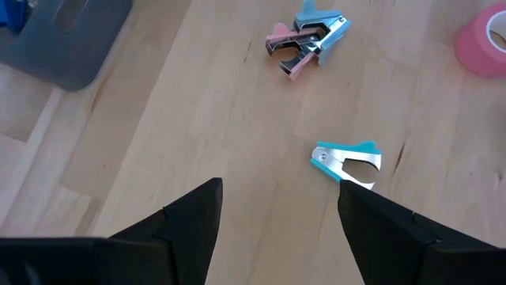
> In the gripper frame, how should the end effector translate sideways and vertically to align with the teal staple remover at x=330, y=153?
right 2.1 in, down 1.0 in
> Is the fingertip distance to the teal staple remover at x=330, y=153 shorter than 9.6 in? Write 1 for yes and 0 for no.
1
